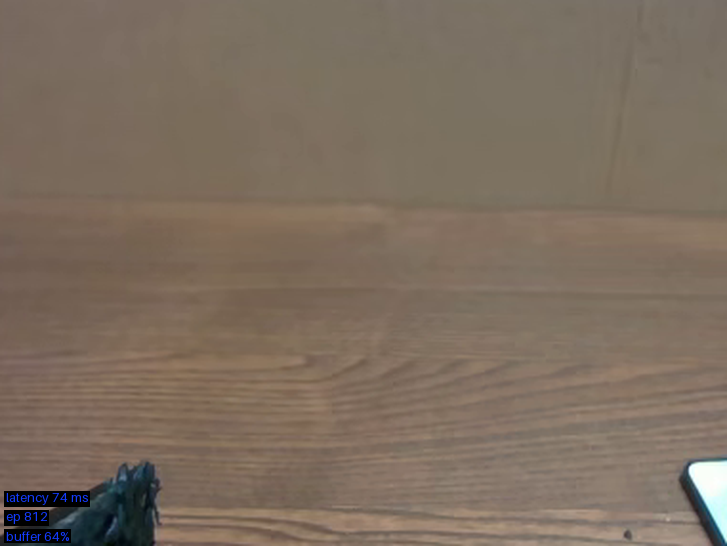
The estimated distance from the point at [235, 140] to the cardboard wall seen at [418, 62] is 19.0 cm.
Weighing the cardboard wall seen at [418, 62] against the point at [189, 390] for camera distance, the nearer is the point at [189, 390].
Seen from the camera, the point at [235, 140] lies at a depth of 61.8 cm.
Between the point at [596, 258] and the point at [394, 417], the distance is 25.5 cm.
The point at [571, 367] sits 38.4 cm from the camera.
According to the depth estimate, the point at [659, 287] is 46.6 cm from the camera.
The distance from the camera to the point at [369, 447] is 33.6 cm.
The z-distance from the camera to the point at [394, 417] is 35.6 cm.
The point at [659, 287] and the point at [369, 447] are 27.8 cm apart.
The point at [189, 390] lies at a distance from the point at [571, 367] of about 23.7 cm.
